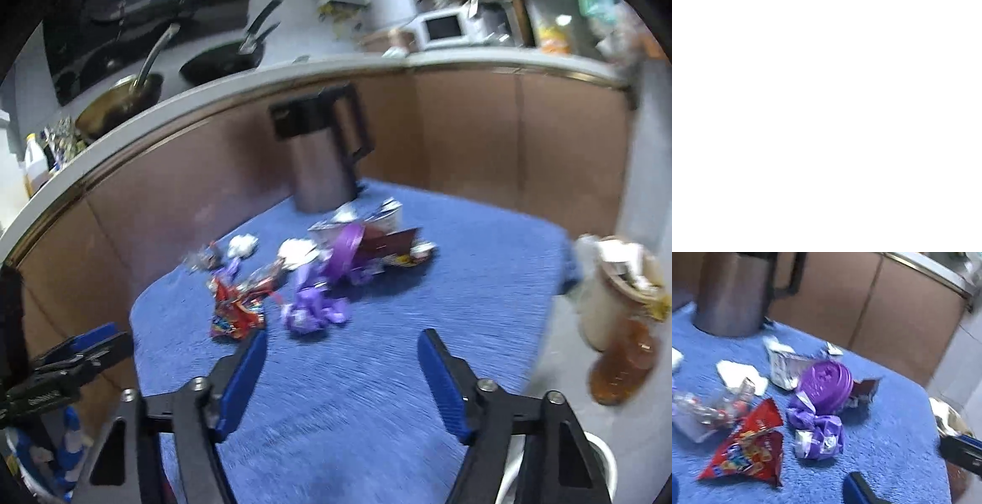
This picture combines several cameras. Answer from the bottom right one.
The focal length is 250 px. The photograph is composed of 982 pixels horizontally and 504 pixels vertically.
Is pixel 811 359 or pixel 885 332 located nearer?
pixel 811 359

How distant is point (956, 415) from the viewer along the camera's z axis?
1.025m

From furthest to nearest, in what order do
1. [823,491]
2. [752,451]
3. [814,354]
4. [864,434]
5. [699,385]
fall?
[814,354] → [864,434] → [699,385] → [823,491] → [752,451]

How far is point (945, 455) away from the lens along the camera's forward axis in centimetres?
17.6

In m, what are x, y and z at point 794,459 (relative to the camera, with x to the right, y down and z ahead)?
(-0.034, 0.089, 0.265)

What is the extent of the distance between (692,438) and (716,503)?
7.3 centimetres

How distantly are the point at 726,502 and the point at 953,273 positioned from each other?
1.194 m

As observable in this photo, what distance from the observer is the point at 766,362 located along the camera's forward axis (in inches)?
16.42

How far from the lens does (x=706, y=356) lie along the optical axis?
37.0cm

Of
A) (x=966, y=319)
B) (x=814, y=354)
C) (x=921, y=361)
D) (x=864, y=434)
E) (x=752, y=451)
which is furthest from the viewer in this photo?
(x=921, y=361)

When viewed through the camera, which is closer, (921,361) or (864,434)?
(864,434)

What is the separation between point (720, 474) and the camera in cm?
19.6

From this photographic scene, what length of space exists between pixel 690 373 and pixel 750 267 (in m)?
0.220

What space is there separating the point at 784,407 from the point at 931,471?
9.31 inches

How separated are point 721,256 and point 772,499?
0.393 meters

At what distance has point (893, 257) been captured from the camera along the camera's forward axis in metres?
1.010

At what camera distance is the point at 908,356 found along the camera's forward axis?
3.953ft

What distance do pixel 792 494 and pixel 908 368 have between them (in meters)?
1.113

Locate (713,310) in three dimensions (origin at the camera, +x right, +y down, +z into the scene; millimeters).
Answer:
(-204, -131, 423)

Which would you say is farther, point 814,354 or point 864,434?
point 814,354

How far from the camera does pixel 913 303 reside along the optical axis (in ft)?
3.572

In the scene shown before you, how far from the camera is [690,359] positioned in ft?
1.141

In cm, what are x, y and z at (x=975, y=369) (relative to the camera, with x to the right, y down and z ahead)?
(67.4, -5.7, 98.6)
